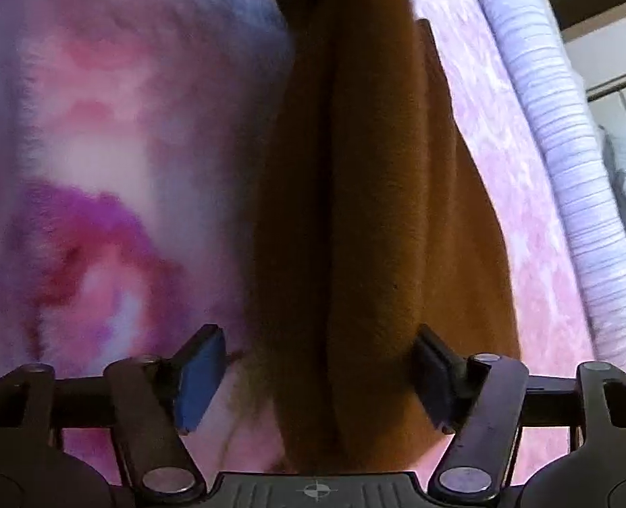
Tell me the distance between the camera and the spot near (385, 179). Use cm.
13.7
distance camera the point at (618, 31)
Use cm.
171.5
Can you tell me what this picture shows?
A black two-fingered gripper is positioned around a folded piece of brown cloth lying on soft pink and purple patterned fabric, with a pale ribbed edge running along the right side.
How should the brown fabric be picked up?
Pinch a fold of it gently between the gripper's fingers and lift slowly so the fabric underneath isn't caught too.
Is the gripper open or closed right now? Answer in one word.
Open
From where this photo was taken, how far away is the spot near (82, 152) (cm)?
14.4
